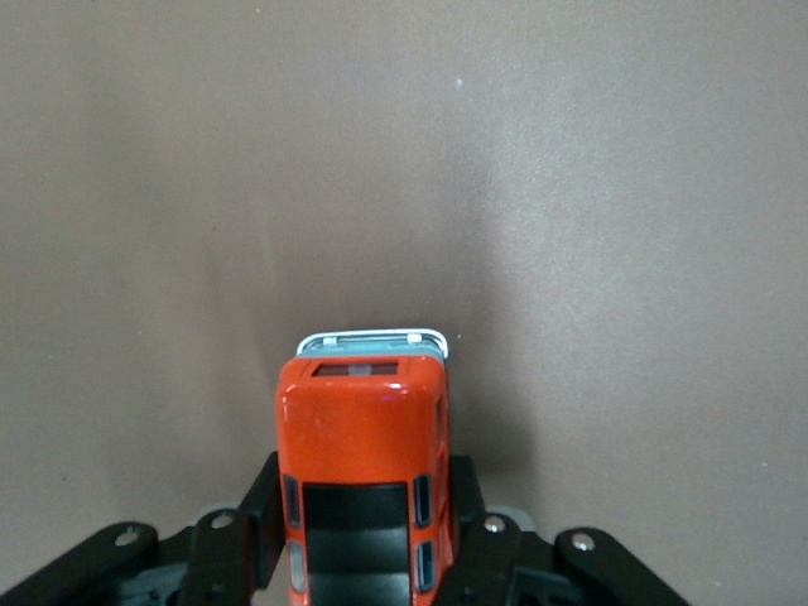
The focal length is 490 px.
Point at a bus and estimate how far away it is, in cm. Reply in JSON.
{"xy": [360, 403], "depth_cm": 12.4}
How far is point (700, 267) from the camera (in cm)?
16.4
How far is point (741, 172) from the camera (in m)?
0.159
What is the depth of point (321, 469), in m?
0.126
